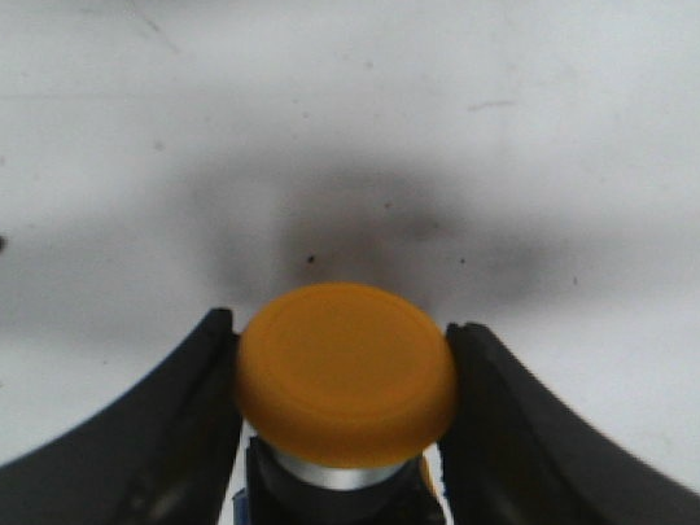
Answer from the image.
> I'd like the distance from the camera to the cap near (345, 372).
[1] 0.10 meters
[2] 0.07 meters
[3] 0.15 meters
1
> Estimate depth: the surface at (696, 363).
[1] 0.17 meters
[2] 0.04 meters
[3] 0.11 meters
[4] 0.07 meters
1
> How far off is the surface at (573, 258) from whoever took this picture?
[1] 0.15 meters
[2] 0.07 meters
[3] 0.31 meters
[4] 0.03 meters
1
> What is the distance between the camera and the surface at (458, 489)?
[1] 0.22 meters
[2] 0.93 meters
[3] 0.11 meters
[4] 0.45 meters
3
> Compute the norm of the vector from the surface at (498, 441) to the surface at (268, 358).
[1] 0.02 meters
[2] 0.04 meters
2
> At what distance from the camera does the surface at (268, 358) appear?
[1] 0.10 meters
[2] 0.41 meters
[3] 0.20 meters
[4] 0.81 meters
1
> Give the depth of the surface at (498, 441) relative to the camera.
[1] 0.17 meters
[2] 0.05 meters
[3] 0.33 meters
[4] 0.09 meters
4
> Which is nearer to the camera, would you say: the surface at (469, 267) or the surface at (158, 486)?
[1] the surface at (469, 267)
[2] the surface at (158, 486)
2
